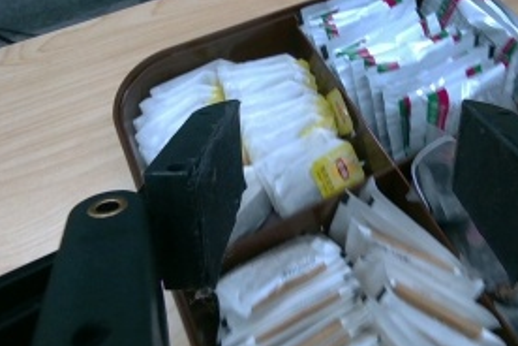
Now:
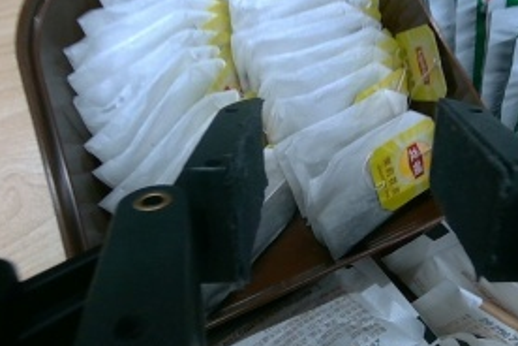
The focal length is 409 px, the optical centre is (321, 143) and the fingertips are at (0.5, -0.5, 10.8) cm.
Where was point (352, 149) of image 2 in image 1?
[299, 162]
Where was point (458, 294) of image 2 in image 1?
[359, 231]
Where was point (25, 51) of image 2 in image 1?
[118, 123]
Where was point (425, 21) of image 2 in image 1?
[335, 86]
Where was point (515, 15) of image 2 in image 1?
[383, 78]
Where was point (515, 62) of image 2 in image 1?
[386, 104]
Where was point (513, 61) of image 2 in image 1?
[384, 103]
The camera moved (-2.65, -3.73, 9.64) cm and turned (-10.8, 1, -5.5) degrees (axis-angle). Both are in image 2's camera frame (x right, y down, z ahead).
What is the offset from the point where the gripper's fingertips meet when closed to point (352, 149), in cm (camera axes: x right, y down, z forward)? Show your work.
Same point in image 1: (299, 162)
Lens distortion: small
Without the rotation = (299, 162) rotated by (10.8, -1, 5.5) degrees = (294, 82)
Parallax in y = 82 - 149 = -67 px
Pixels from centre = 82 - 143 = -61 px
Depth = (focal length · move down - pixels from centre · move ahead) / parallax = (409 · (-3.73) - (-61) · 9.64) / (-67) = (-1525.57 - (-588.04)) / (-67) = -937.53 / (-67) = 14.0 cm
Right of the camera = (x - centre x) · depth / focal length = (352 - 321) · 14.0 / 409 = 1.1 cm
Down from the camera = (y - centre y) · depth / focal length = (149 - 143) · 14.0 / 409 = 0.2 cm
Offset = (right, down, depth) - fingertips = (1.1, 0.2, 14.0) - (0.5, -0.5, 10.8) = (0.6, 0.7, 3.2) cm
Would the fingertips close on that exact spot? no
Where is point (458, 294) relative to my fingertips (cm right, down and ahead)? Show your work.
Same point in image 1: (359, 231)
Lens distortion: small
Without the rotation = (359, 231) rotated by (10.8, -1, 5.5) degrees = (346, 155)
Parallax in y = 155 - 294 = -139 px
Pixels from centre = 155 - 143 = 12 px
Depth = (focal length · move down - pixels from centre · move ahead) / parallax = (409 · (-3.73) - 12 · 9.64) / (-139) = (-1525.57 - 115.68) / (-139) = -1641.25 / (-139) = 11.8 cm
Right of the camera = (x - centre x) · depth / focal length = (458 - 321) · 11.8 / 409 = 4.0 cm
Down from the camera = (y - centre y) · depth / focal length = (294 - 143) · 11.8 / 409 = 4.4 cm
Offset = (right, down, depth) - fingertips = (4.0, 4.4, 11.8) - (0.5, -0.5, 10.8) = (3.5, 4.9, 1.0) cm
Would the fingertips close on that exact spot? no
